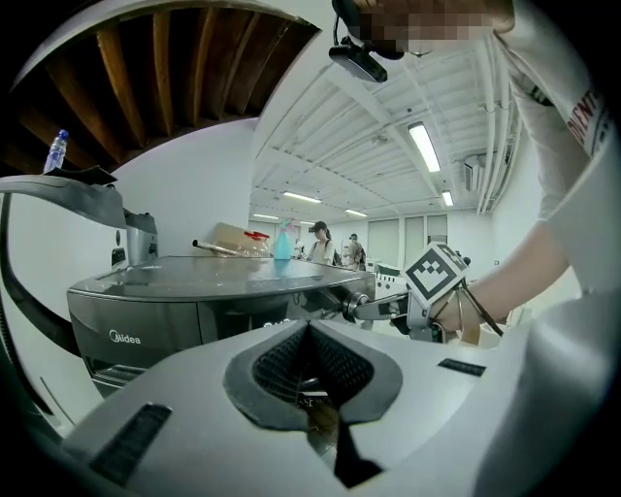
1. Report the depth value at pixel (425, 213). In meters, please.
4.166m, roughly.
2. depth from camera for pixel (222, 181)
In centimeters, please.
139.0cm from the camera.
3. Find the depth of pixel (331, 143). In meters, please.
Around 2.084m.
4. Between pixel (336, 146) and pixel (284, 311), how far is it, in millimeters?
About 2702mm.
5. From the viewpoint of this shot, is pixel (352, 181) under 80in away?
No.
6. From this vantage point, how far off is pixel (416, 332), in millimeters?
I'd say 168mm.
